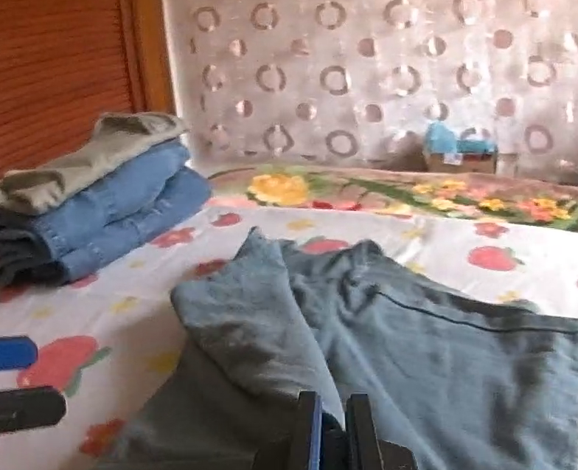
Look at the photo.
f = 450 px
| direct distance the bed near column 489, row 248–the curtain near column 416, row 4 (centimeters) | 177 |
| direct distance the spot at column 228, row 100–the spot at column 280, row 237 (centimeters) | 197 |
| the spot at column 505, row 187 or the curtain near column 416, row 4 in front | spot at column 505, row 187 |
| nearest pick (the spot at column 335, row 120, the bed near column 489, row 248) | bed near column 489, row 248 |
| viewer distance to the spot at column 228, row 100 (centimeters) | 229 |
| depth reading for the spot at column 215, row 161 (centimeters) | 246 |
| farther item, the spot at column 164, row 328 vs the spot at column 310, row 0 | spot at column 310, row 0 |
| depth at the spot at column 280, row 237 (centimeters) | 47 |
